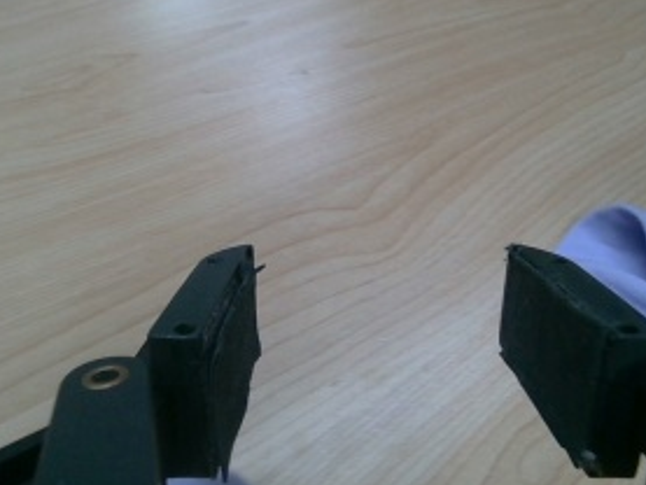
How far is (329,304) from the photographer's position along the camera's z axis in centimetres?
19.0

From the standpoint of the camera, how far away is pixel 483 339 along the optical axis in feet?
0.60

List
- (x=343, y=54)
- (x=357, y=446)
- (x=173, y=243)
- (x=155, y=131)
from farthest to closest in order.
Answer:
(x=343, y=54) > (x=155, y=131) > (x=173, y=243) > (x=357, y=446)

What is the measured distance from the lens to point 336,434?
160mm

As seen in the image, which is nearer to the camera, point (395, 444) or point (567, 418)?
point (567, 418)

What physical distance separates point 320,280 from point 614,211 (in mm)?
129

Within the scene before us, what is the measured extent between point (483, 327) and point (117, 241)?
0.15 metres

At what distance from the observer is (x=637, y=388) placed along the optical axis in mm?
70

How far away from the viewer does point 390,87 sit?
277 mm

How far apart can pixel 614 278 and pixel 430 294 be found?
75 mm

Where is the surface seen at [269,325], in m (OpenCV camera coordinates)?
(-0.019, 0.030, 0.183)

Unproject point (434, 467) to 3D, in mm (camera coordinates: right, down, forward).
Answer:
(35, 70, 155)

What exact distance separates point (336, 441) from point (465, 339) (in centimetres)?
6.0

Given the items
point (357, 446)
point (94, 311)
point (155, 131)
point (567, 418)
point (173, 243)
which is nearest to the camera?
point (567, 418)

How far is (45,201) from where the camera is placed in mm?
214

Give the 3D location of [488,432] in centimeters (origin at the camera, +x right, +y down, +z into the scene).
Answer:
(5.4, 6.2, 16.3)

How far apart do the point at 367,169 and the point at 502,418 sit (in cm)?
12.3

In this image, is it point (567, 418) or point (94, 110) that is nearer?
point (567, 418)

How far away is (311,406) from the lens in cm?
16.5

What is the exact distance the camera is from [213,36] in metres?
0.30

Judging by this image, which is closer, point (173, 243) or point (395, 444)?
point (395, 444)

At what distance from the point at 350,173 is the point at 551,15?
0.21 metres

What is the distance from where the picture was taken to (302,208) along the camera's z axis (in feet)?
0.72
